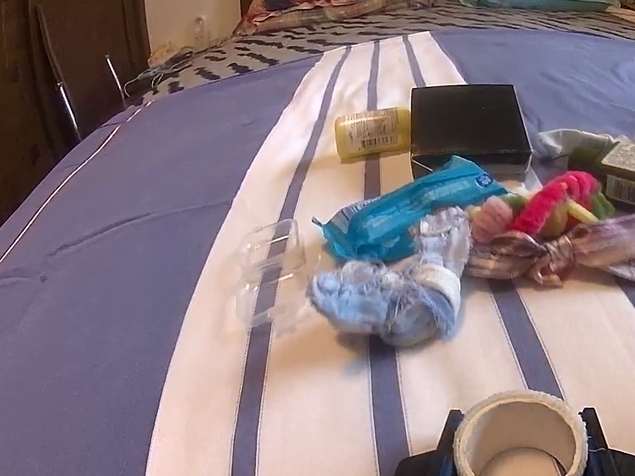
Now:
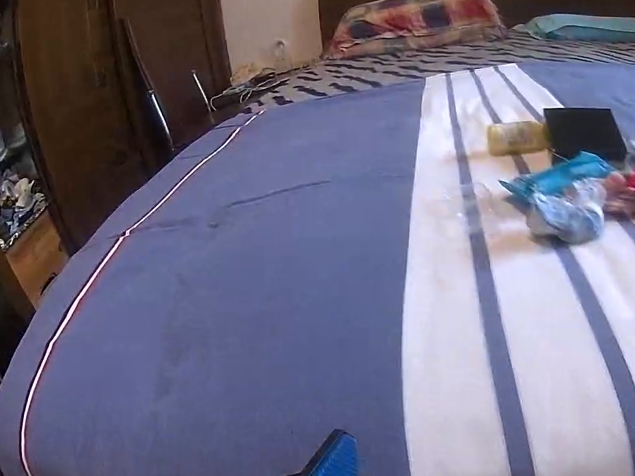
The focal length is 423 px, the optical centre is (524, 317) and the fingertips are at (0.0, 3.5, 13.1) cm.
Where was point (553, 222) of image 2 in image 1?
[358, 321]
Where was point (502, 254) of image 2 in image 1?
[285, 376]
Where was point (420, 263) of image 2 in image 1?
[175, 402]
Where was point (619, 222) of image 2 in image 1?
[495, 297]
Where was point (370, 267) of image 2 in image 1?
[123, 391]
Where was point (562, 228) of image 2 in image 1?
[379, 328]
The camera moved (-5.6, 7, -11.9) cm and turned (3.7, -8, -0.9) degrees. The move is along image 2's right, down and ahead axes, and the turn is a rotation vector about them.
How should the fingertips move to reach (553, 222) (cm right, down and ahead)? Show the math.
Match in image 1: (358, 321)
Lens distortion: small
Without the rotation = (358, 321) rotated by (-3.7, 8, 0.9) degrees = (422, 346)
Shift in x = 422 - 553 = -131 px
Pixels from centre = 422 - 524 = -102 px
Depth = (focal length * move right - pixels from centre * move ahead) / shift = (423 * (-5.6) - (-102) * (-11.9)) / (-131) = (-2368.8 - 1213.8) / (-131) = -3582.6 / (-131) = 27.3 cm
Right of the camera ≈ 1.9 cm
Down from the camera ≈ -6.3 cm
Offset = (right, down, depth) - fingertips = (1.9, -6.3, 27.3) - (0.0, 3.5, 13.1) = (1.9, -9.8, 14.2) cm
Would closing now pinch that exact spot? no
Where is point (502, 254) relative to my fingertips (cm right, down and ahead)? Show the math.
Match in image 1: (285, 376)
Lens distortion: too large to triangulate
Depth by eye ≈ 26.7 cm
Right of the camera = (x - centre x) * depth / focal length = (502 - 524) * 26.7 / 423 = -1.4 cm
Down from the camera = (y - centre y) * depth / focal length = (254 - 317) * 26.7 / 423 = -4.0 cm
Offset = (right, down, depth) - fingertips = (-1.4, -4.0, 26.7) - (0.0, 3.5, 13.1) = (-1.4, -7.5, 13.6) cm
Would closing now pinch that exact spot? no
